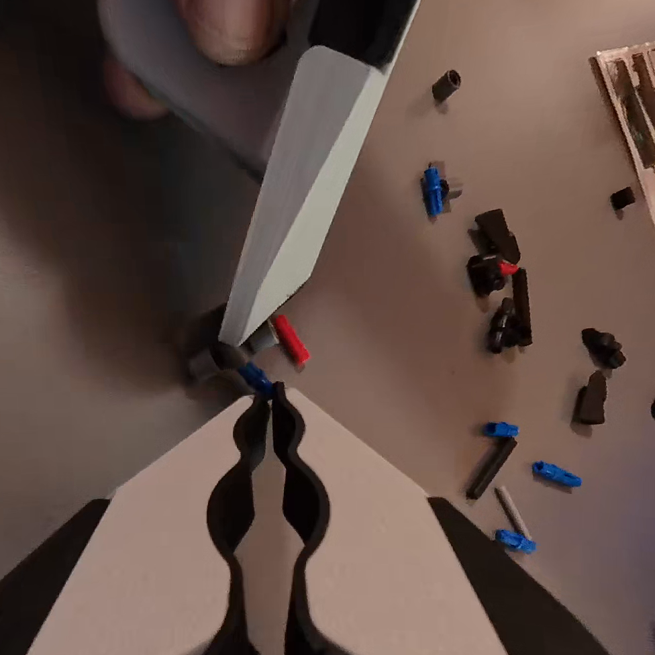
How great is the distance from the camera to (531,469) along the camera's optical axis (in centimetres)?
21.3

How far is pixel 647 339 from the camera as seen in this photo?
11.22 inches

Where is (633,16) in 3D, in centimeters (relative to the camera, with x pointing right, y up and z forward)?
(16.0, 15.5, 35.6)

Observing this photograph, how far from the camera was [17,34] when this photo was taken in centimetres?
14.8

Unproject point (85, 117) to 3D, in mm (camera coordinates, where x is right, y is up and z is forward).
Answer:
(-65, 52, 152)

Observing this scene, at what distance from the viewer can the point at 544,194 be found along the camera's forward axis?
0.874 feet

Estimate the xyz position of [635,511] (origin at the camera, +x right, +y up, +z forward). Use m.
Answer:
(0.136, -0.086, 0.245)

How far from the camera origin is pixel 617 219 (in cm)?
29.6

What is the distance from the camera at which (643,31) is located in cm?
36.1

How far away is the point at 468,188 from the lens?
0.776ft

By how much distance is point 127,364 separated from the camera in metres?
0.14

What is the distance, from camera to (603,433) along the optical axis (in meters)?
0.25
